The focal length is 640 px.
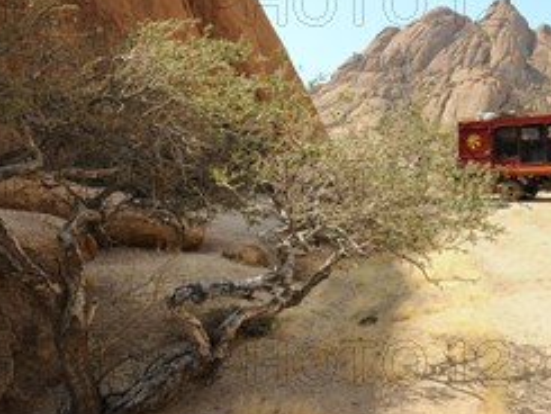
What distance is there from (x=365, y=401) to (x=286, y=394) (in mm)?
1004

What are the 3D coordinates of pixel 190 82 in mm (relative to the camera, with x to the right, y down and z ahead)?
(-1030, -1610, 8968)

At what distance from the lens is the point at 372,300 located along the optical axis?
39.5 feet

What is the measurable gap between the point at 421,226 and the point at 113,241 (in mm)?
7002

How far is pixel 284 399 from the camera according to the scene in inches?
311

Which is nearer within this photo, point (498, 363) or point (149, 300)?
point (498, 363)

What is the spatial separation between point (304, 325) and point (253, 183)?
289 cm

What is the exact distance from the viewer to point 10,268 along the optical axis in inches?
300

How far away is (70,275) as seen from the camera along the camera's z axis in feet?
25.1

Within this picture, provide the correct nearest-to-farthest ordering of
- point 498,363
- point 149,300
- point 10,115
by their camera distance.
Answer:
point 10,115 → point 498,363 → point 149,300

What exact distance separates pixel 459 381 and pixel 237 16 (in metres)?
21.8

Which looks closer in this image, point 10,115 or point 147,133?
point 10,115

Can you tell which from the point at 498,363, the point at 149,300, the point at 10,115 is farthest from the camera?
the point at 149,300

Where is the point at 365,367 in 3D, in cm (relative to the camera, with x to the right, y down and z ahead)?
(126, 225, 883)

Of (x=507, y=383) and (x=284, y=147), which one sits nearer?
(x=507, y=383)

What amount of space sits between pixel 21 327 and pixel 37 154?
103 inches

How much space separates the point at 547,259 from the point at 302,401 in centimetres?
760

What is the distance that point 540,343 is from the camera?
8974 millimetres

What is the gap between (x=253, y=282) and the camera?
9.03 meters

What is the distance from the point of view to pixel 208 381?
8736mm

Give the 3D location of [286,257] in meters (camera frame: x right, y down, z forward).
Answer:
(0.20, 0.71, 9.04)

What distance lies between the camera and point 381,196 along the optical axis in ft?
29.5

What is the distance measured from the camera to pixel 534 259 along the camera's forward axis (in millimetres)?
13111
